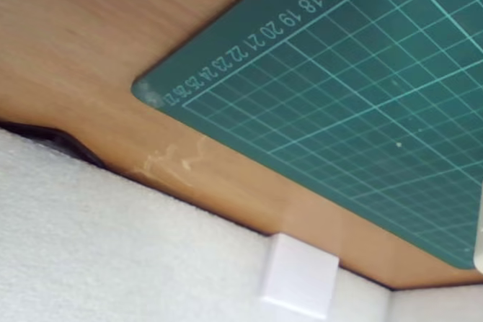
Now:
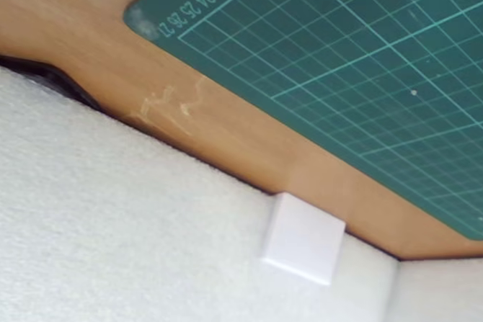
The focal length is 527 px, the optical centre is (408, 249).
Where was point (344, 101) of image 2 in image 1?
[336, 153]
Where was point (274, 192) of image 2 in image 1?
[270, 233]
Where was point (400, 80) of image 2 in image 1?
[386, 134]
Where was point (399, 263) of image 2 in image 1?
[392, 293]
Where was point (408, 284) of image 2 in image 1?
[401, 312]
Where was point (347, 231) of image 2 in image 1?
[341, 266]
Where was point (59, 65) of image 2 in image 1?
[66, 129]
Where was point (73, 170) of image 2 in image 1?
[82, 225]
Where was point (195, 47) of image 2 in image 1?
[197, 113]
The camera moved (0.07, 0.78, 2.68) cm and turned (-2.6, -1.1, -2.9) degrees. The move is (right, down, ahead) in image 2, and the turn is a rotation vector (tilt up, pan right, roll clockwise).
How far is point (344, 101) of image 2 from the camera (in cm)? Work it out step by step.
Same point in image 1: (336, 153)
Lens distortion: small
With the camera's turn undone = (336, 153) rotated by (2.6, 1.1, 2.9) degrees = (351, 125)
Parallax in y = 125 − 101 = 24 px
Pixels from centre = 125 − 249 = -124 px
Depth = (focal length × move down − pixels from centre × move ahead) ÷ parallax = (527 × 0.78 − (-124) × 2.68) ÷ 24 = (411.06 − (-332.32)) ÷ 24 = 743.38 ÷ 24 = 31.0 cm
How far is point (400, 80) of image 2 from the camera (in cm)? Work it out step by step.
Same point in image 1: (386, 134)
Lens distortion: small
With the camera's turn undone = (386, 134) rotated by (2.6, 1.1, 2.9) degrees = (402, 108)
Parallax in y = 108 − 80 = 28 px
Pixels from centre = 108 − 249 = -141 px
Depth = (focal length × move down − pixels from centre × move ahead) ÷ parallax = (527 × 0.78 − (-141) × 2.68) ÷ 28 = (411.06 − (-377.88)) ÷ 28 = 788.94 ÷ 28 = 28.2 cm
